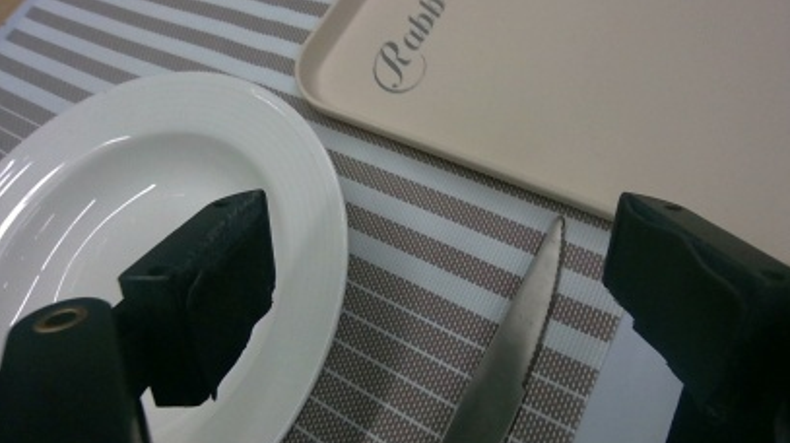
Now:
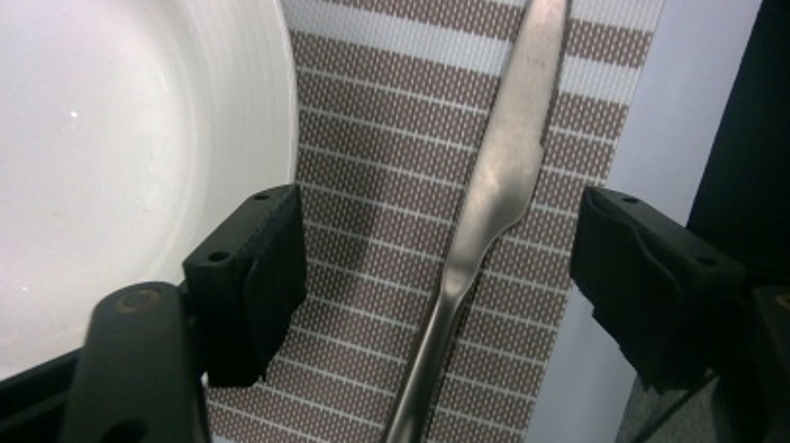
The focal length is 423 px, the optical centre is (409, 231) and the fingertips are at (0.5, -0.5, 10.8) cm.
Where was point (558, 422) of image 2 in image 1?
out of view
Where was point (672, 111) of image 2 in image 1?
[636, 385]
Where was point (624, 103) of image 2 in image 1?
[594, 368]
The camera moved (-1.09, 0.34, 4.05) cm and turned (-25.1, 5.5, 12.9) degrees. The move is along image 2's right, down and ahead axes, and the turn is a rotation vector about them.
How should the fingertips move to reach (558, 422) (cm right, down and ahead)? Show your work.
Same point in image 1: out of view, so can't triangulate
Depth ≈ 14.5 cm
Right of the camera = (x - centre x) * depth / focal length = (558 - 409) * 14.5 / 423 = 5.1 cm
Down from the camera = (y - centre y) * depth / focal length = (422 - 231) * 14.5 / 423 = 6.5 cm
From the fingertips = (right, down, depth) - fingertips = (5.1, 6.5, 14.5) - (0.5, -0.5, 10.8) = (4.6, 7.0, 3.7) cm
Between the fingers? no
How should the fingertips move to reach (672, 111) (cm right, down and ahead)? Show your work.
Same point in image 1: (636, 385)
Lens distortion: small
With the camera's turn undone = (636, 385) rotated by (25.1, -5.5, -12.9) degrees = (586, 147)
Shift in x = 586 - 672 = -86 px
Pixels from centre = 586 - 409 = 177 px
Depth = (focal length * move right - pixels from centre * move ahead) / shift = (423 * (-1.09) - 177 * 4.05) / (-86) = (-461.07 - 716.85) / (-86) = -1177.92 / (-86) = 13.7 cm
Right of the camera = (x - centre x) * depth / focal length = (672 - 409) * 13.7 / 423 = 8.5 cm
Down from the camera = (y - centre y) * depth / focal length = (111 - 231) * 13.7 / 423 = -3.9 cm
From the fingertips = (right, down, depth) - fingertips = (8.5, -3.9, 13.7) - (0.5, -0.5, 10.8) = (8.0, -3.4, 2.9) cm
Between the fingers? no
